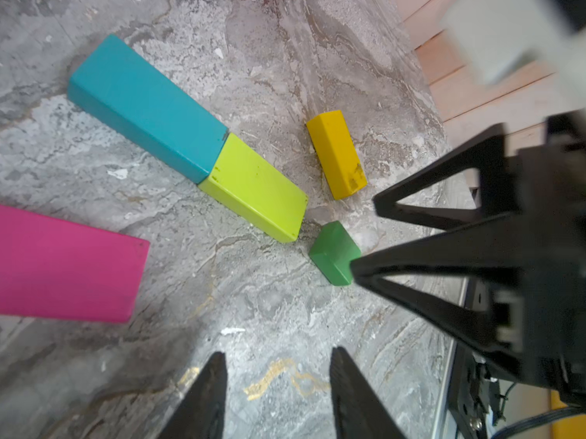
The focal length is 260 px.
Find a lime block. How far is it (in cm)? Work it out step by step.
Location: (255, 187)
Edge pixels: (216, 161), (302, 219)
Size in pixels = √((302 − 216)² + (219 − 161)²) = 104 px
Actual size ≈ 5.8 cm
Depth = focal length × actual size / size in pixels = 260 × 5.8 / 104 = 14.5 cm
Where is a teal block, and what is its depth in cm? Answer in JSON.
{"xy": [147, 106], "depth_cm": 10.9}
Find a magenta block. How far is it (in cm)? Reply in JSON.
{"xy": [21, 255], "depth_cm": 7.8}
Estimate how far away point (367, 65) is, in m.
0.28
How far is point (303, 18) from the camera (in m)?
0.22
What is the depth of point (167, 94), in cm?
11.6
